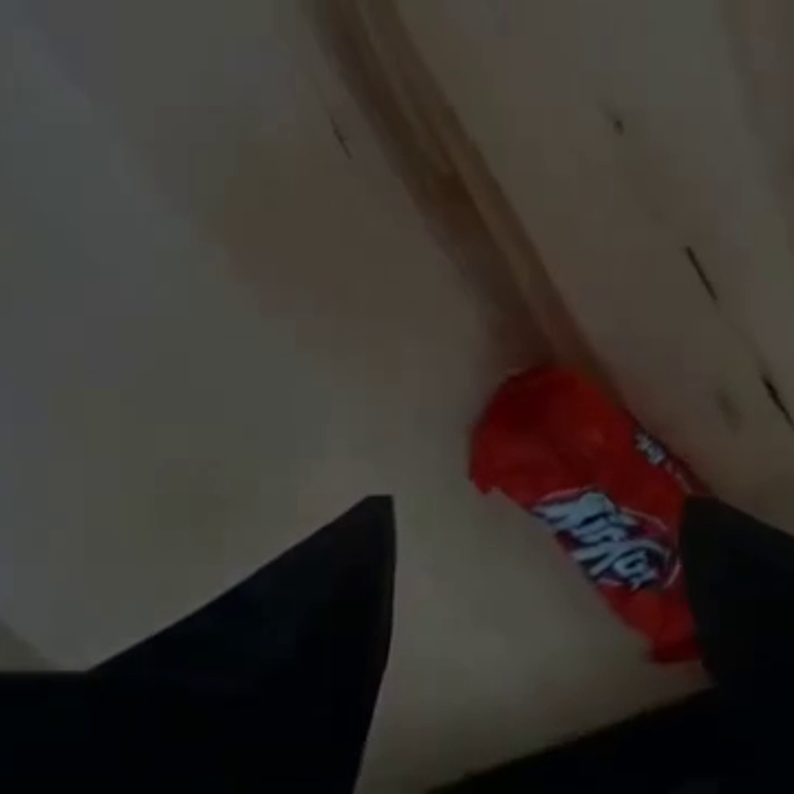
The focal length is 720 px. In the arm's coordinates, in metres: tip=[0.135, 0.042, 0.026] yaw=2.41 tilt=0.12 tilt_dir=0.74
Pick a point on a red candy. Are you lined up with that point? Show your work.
Red candy: at (587, 512)
Going straight down, the gripper lands at: (540, 443)
Gap right in the picture ≈ 0.009 m
Gap up in the picture ≈ -0.015 m
Picture right, in the arm's axes = (cos(yaw), sin(yaw)) = (cos(2.41), sin(2.41)) = (-0.744, 0.668)
Picture up, in the arm's axes = (-sin(yaw), cos(yaw)) = (-0.668, -0.744)
Move = gap right * picture right + gap up * picture up = 0.009 * (-0.744, 0.668) + (-0.015) * (-0.668, -0.744) = (0.003, 0.017) m
New position = tip + move = (0.135, 0.042) + (0.003, 0.017) = (0.138, 0.059) m
Distance to move = sqrt(0.003^2 + 0.017^2) = 0.017 m
Lined up (within 0.02 m)? 0.017 < 0.02, so yes
